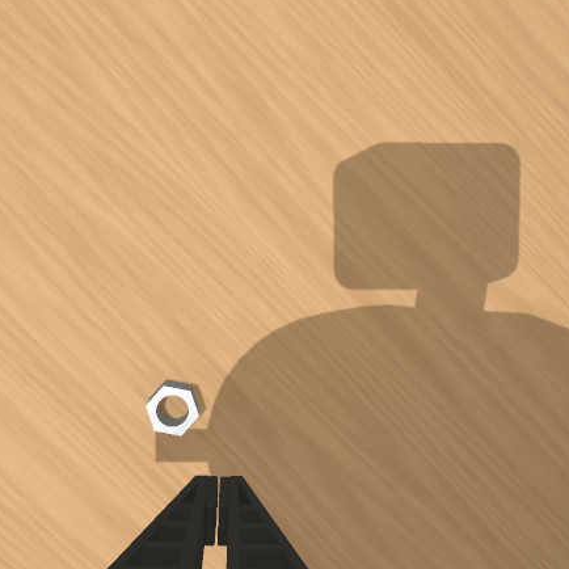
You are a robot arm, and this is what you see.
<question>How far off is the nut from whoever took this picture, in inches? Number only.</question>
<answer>5.7</answer>
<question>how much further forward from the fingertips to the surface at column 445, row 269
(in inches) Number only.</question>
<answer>1.3</answer>
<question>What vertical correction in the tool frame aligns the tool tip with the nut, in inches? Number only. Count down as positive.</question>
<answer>-0.3</answer>
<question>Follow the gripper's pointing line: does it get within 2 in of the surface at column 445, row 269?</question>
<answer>no</answer>
